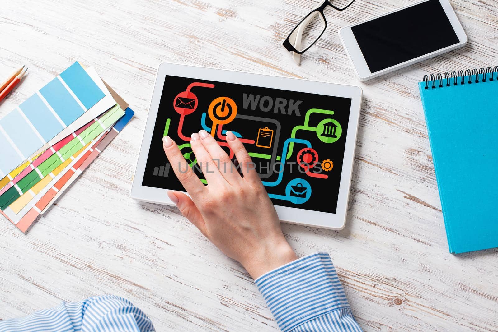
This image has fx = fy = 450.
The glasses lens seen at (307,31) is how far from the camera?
55.1 cm
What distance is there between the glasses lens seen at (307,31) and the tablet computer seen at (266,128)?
13.7 cm
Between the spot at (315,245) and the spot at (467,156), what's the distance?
19.9 cm
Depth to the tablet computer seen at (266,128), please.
51.9 cm
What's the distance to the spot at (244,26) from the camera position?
55.5 cm
